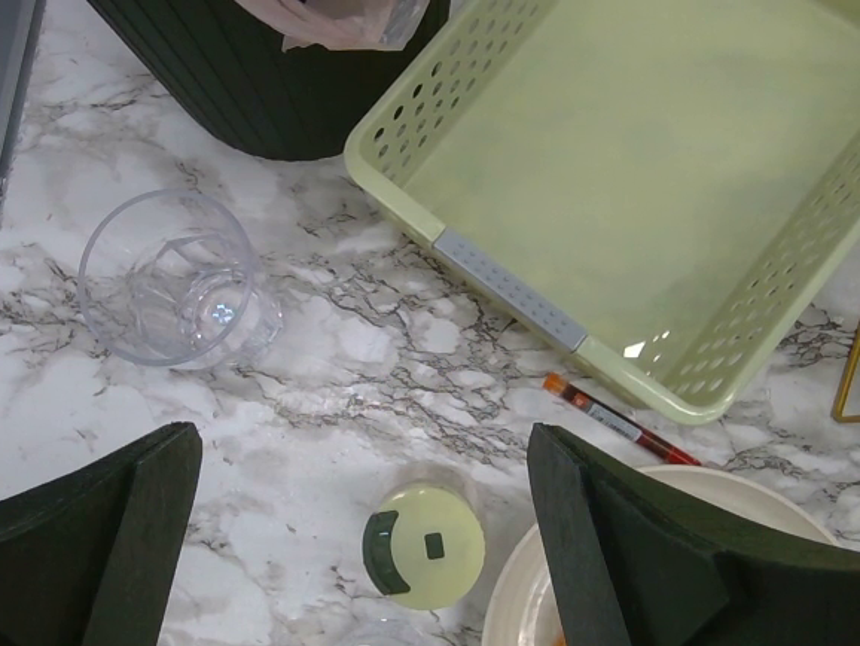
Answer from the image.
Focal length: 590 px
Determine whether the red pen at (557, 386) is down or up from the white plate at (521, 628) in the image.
up
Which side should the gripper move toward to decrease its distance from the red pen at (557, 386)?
right
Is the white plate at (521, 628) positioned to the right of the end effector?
yes
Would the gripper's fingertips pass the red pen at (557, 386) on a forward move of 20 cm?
yes
